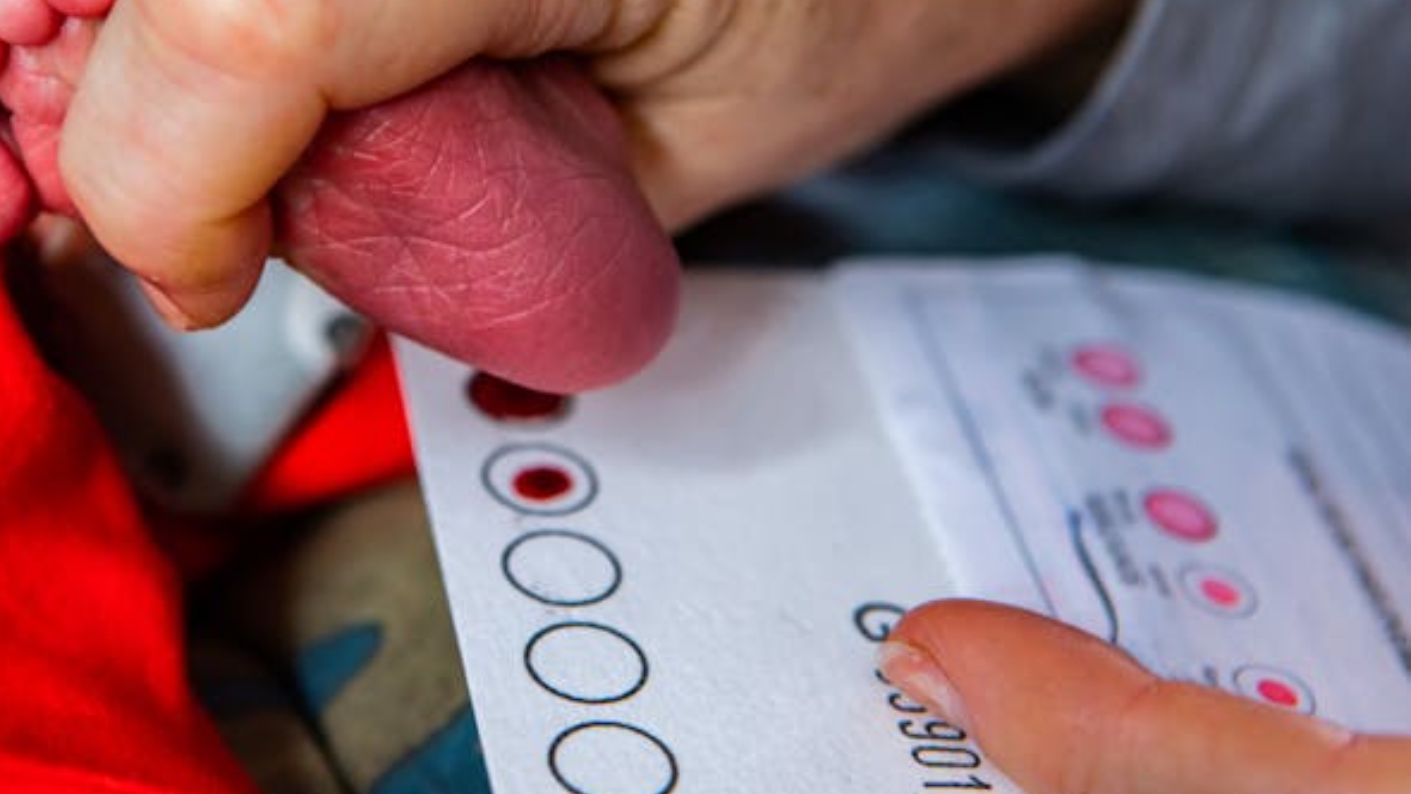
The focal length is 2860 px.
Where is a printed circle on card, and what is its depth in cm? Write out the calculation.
Position in the image: (613, 764)
Opposite edges: (548, 752), (677, 778)
Apparent span = √((677 - 548)² + (778 - 752)²) = 132 px
Actual span ≈ 1.2 cm
Depth = focal length · actual span / apparent span = 2860 · 1.2 / 132 = 26.0 cm
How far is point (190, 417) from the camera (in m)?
0.332
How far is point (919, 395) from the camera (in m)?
0.346
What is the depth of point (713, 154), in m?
0.336
